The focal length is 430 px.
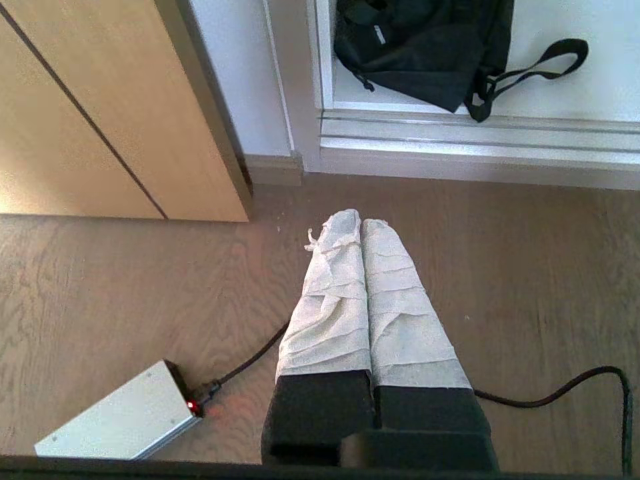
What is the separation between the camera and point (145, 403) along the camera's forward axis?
61.8 centimetres

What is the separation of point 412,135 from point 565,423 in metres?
0.519

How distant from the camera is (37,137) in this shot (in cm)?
58.7

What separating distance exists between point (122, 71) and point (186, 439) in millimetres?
517

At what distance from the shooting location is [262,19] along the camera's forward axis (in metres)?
0.537

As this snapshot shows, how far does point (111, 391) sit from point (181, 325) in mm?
146

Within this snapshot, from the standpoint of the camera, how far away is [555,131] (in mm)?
775

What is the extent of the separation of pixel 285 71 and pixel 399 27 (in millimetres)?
297

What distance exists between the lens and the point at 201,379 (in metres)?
0.681

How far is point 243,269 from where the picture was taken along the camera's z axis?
0.759 m

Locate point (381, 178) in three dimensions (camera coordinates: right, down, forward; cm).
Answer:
(11.6, -11.7, 82.5)

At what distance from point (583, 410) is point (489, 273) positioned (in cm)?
24.2

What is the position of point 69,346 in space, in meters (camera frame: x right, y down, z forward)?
(-0.421, 0.179, 0.714)

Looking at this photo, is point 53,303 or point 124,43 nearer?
point 124,43

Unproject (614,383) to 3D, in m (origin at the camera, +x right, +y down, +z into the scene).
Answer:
(0.446, 0.217, 0.649)

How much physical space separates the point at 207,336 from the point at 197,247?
16.6 centimetres

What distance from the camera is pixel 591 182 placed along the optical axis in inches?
31.03

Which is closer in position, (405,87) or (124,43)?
(124,43)

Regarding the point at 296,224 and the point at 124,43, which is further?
the point at 296,224

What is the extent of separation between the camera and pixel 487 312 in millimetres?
704

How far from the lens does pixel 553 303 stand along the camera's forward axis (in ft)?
2.316
